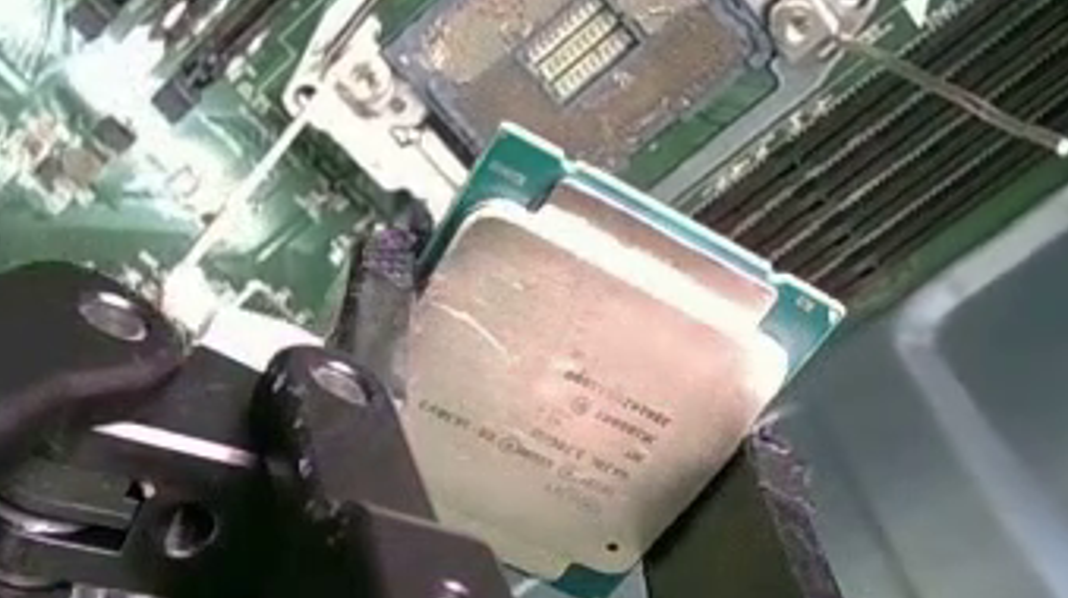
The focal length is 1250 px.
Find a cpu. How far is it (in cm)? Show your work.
Pixel: (609, 388)
Edges: (419, 287), (725, 462)
Span in pixels = √((725 − 419)² + (462 − 287)²) = 353 px
Actual span ≈ 4.3 cm
Distance from the camera = focal length × actual span ÷ span in pixels = 1250 × 4.3 ÷ 353 = 15.2 cm
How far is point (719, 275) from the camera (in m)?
0.143
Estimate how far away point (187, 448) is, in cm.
10.7
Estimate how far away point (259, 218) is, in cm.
26.4
